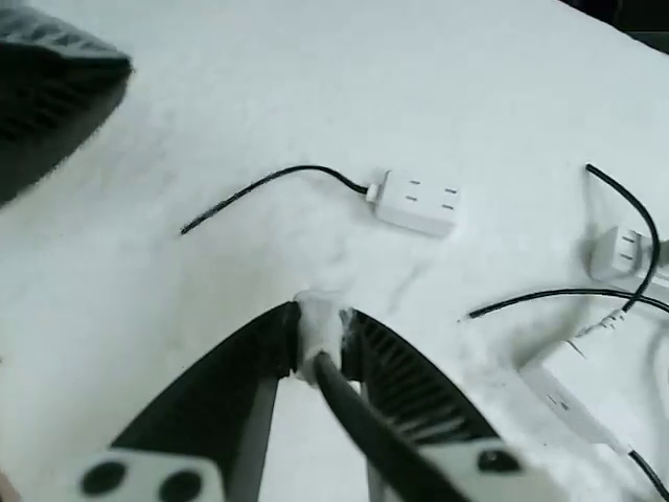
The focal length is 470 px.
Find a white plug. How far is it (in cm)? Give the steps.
Location: (414, 203)
Edge pixels: (368, 190), (456, 214)
Apparent span = sqrt((456 - 368)^2 + (214 - 190)^2) = 91 px
Actual span: about 5.3 cm
Distance = focal length * actual span / apparent span = 470 * 5.3 / 91 = 27.4 cm
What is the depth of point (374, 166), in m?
0.312
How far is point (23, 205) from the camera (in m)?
0.293
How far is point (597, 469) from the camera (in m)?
0.230
